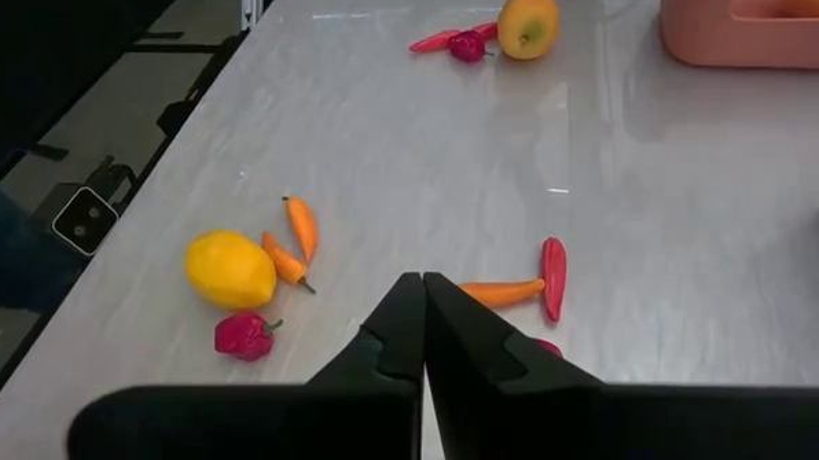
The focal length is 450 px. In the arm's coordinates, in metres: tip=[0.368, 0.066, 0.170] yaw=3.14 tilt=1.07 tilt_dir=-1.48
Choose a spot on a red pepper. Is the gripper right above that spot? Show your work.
Red pepper: pixel (551, 249)
Spot straight below the gripper: (454, 454)
Gap right in the picture ≈ 0.076 m
Gap up in the picture ≈ 0.115 m
Picture right, in the arm's axes = (cos(yaw), sin(yaw)) = (cos(3.14), sin(3.14)) = (-1.000, 0.002)
Picture up, in the arm's axes = (-sin(yaw), cos(yaw)) = (-0.002, -1.000)
Move = gap right × picture right + gap up × picture up = 0.076 × (-1.000, 0.002) + 0.115 × (-0.002, -1.000) = (-0.076, -0.115) m
New position = tip + move = (0.368, 0.066) + (-0.076, -0.115) = (0.292, -0.049) m
Length of the move = √((-0.076)² + (-0.115)²) = 0.138 m
Lined up (within 0.02 m)? 0.138 ≥ 0.02, so no
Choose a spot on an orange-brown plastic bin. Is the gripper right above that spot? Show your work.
Orange-brown plastic bin: pixel (726, 26)
Spot straight below the gripper: (454, 454)
Gap right in the picture ≈ 0.242 m
Gap up in the picture ≈ 0.277 m
Picture right, in the arm's axes = (cos(yaw), sin(yaw)) = (cos(3.14), sin(3.14)) = (-1.000, 0.002)
Picture up, in the arm's axes = (-sin(yaw), cos(yaw)) = (-0.002, -1.000)
Move = gap right × picture right + gap up × picture up = 0.242 × (-1.000, 0.002) + 0.277 × (-0.002, -1.000) = (-0.243, -0.277) m
New position = tip + move = (0.368, 0.066) + (-0.243, -0.277) = (0.125, -0.211) m
Length of the move = √((-0.243)² + (-0.277)²) = 0.368 m
Lined up (within 0.02 m)? 0.368 ≥ 0.02, so no
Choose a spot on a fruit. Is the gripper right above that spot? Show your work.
Fruit: pixel (231, 272)
Spot straight below the gripper: (454, 454)
Gap right in the picture ≈ -0.125 m
Gap up in the picture ≈ 0.095 m
Picture right, in the arm's axes = (cos(yaw), sin(yaw)) = (cos(3.14), sin(3.14)) = (-1.000, 0.002)
Picture up, in the arm's axes = (-sin(yaw), cos(yaw)) = (-0.002, -1.000)
Move = gap right × picture right + gap up × picture up = -0.125 × (-1.000, 0.002) + 0.095 × (-0.002, -1.000) = (0.125, -0.095) m
New position = tip + move = (0.368, 0.066) + (0.125, -0.095) = (0.493, -0.029) m
Length of the move = √(0.125² + (-0.095)²) = 0.157 m
Lined up (within 0.02 m)? 0.157 ≥ 0.02, so no
